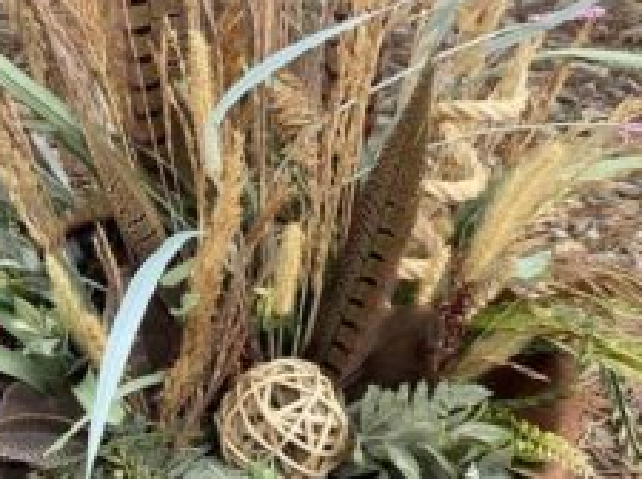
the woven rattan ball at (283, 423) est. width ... 6.1 centimeters.
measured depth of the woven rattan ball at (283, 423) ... 103.1 centimeters.
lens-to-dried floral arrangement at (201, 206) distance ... 102.6 centimeters.
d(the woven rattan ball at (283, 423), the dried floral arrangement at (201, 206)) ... 10.8 centimeters.
